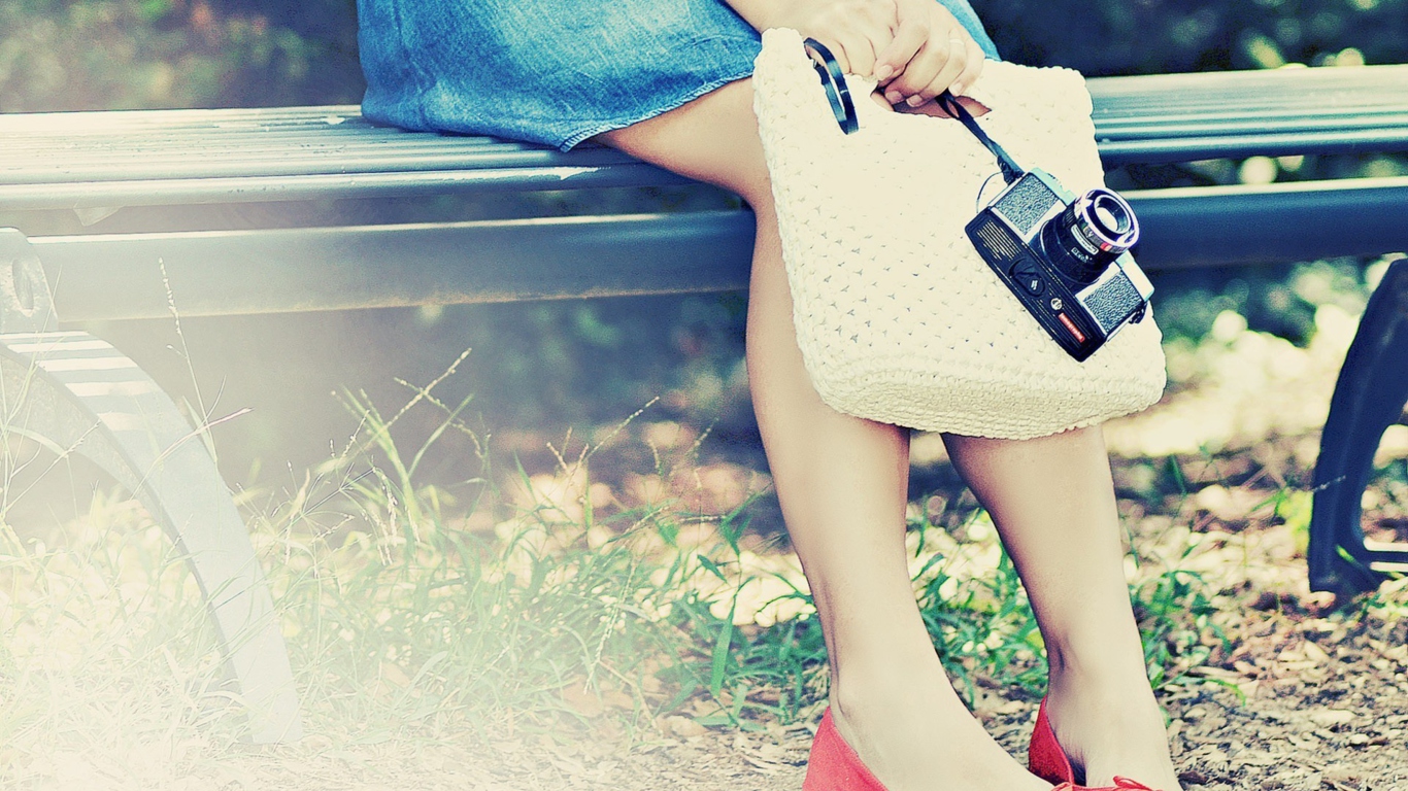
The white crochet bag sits 131 centimeters from the camera.
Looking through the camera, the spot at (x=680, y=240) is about 162 centimeters away.
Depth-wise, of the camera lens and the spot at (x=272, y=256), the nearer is the camera lens.
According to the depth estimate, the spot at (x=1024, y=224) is 131 centimeters from the camera.
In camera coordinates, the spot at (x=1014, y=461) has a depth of 143 centimeters.
